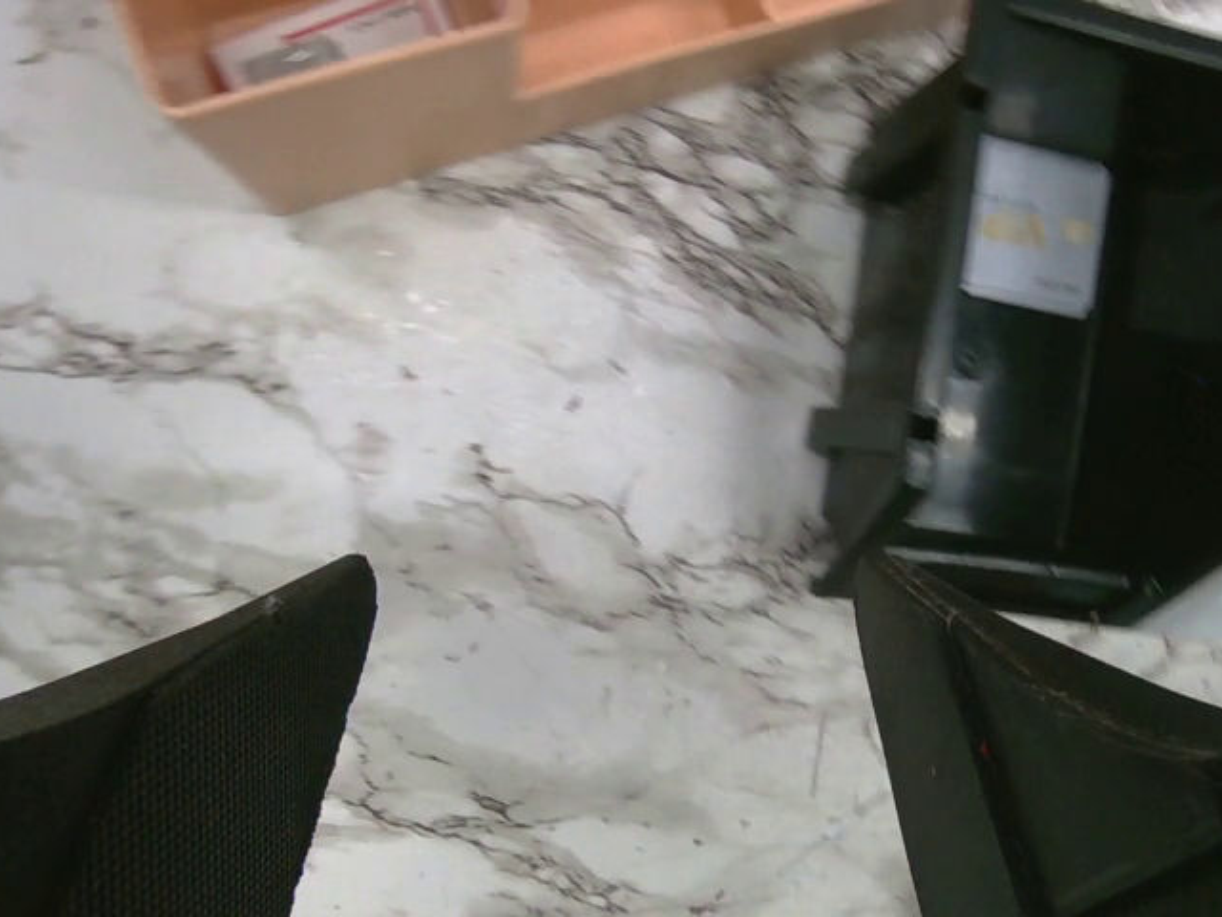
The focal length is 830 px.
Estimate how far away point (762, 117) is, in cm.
29.0
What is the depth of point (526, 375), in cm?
28.0
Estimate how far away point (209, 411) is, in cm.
26.2
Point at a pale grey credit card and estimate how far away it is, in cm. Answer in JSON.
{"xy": [1032, 256], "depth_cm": 30.4}
